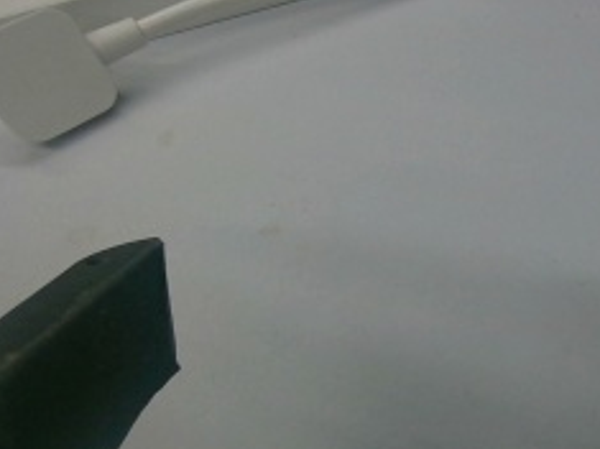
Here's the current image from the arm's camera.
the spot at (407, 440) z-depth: 12 centimetres
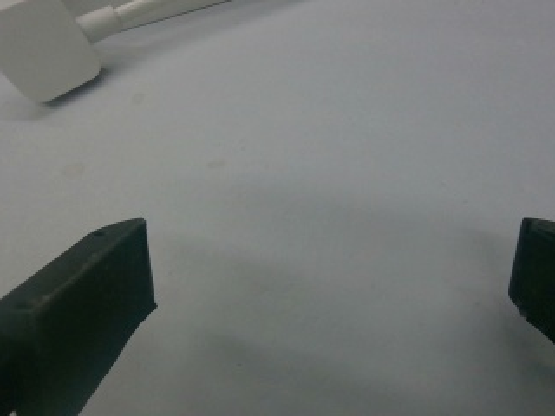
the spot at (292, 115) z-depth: 15 centimetres
